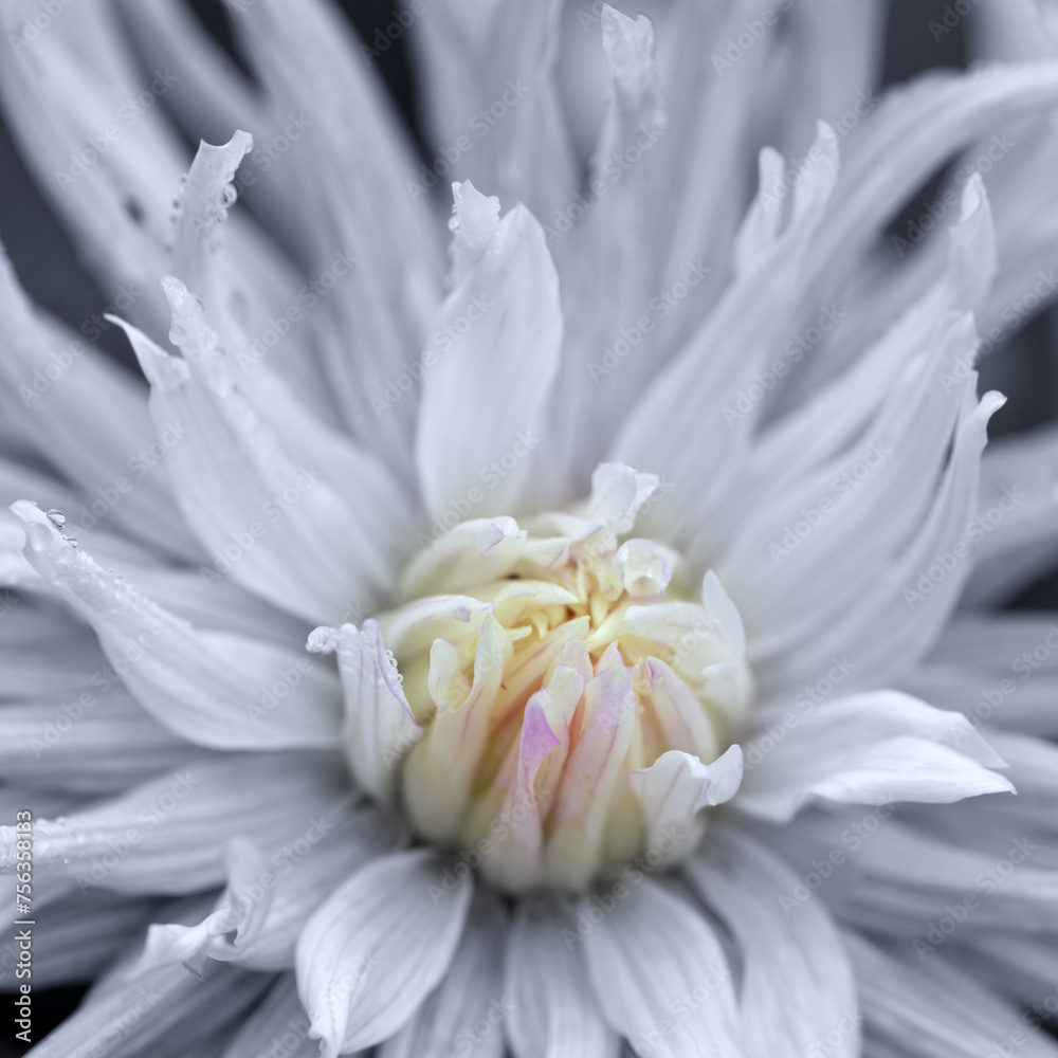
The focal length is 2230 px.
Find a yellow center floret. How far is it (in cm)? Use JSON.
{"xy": [565, 694], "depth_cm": 15.4}
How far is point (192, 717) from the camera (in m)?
0.156
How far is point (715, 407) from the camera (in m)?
0.169
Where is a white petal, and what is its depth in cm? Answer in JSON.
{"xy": [723, 364], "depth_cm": 16.8}
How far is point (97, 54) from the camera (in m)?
0.176
